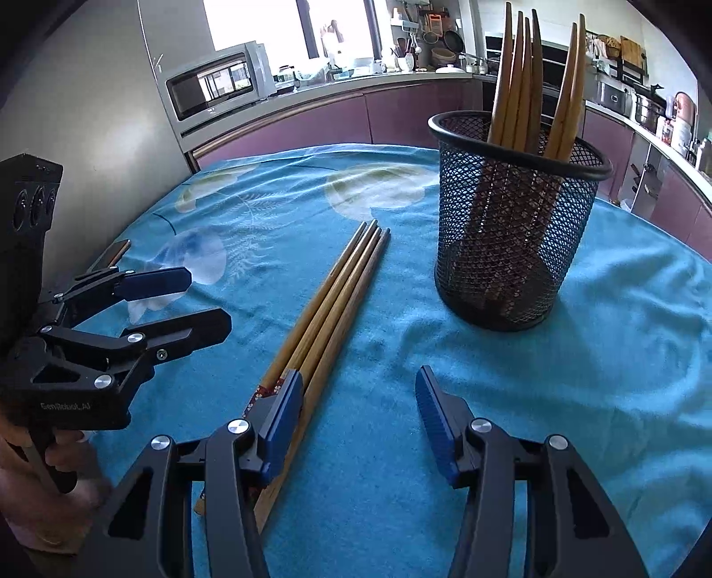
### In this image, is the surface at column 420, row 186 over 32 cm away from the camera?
No.

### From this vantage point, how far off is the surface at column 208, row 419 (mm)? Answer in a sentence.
The surface at column 208, row 419 appears at a camera distance of 127 mm.

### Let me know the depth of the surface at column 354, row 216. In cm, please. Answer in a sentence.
Measured from the camera, the surface at column 354, row 216 is 22.9 cm away.

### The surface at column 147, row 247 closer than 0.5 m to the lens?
Yes.

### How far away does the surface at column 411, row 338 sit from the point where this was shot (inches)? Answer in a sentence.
Looking through the camera, the surface at column 411, row 338 is about 5.6 in away.

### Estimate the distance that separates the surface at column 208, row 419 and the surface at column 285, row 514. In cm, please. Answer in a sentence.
Taking depth into account, the surface at column 208, row 419 and the surface at column 285, row 514 are 6.8 cm apart.

